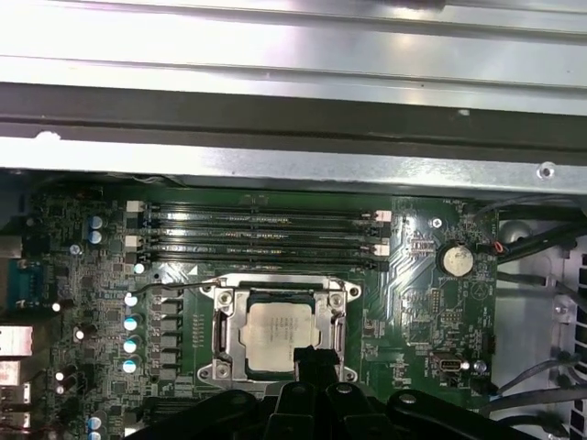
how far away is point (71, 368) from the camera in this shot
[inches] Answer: 8.9
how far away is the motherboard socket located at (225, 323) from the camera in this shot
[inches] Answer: 9.1
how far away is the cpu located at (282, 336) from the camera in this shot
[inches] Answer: 9.0
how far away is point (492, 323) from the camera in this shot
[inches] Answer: 9.6
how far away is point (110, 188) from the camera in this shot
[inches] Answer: 9.0
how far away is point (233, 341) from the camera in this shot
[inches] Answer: 9.0
